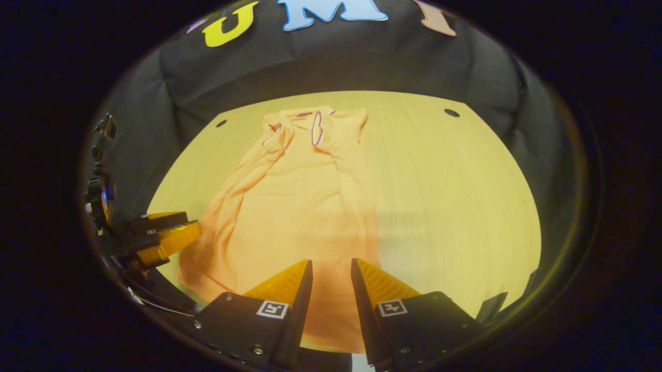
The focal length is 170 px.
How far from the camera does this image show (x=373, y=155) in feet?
0.891

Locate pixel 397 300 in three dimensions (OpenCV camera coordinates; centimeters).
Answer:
(3.6, 6.9, 6.7)

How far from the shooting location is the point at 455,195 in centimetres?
19.9

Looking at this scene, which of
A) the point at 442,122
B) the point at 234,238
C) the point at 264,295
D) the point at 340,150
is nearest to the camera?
the point at 264,295

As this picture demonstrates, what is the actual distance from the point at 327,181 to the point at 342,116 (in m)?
0.238

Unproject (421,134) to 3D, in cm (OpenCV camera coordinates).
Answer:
(19.2, -13.6, 30.1)

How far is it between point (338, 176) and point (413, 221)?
0.127 meters

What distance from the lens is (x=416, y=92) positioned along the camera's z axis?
1.504ft

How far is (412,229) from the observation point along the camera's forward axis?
181mm

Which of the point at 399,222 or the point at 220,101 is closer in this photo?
the point at 399,222

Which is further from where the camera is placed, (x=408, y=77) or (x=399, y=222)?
(x=408, y=77)

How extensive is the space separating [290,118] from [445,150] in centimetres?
39.3

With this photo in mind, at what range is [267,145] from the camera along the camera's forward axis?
29.4cm

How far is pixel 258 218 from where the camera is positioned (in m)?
0.211

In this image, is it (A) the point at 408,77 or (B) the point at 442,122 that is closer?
(B) the point at 442,122

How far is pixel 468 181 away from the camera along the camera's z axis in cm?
21.0

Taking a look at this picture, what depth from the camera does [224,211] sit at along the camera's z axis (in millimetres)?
212

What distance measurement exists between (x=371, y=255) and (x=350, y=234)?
0.037m

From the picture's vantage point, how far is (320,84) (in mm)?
504

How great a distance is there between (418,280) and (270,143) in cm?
34.4

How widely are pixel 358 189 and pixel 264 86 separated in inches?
25.40

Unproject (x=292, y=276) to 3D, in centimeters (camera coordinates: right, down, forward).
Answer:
(-3.0, 7.6, 11.1)

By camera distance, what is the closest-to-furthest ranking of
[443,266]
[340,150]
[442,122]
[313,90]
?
1. [443,266]
2. [340,150]
3. [442,122]
4. [313,90]
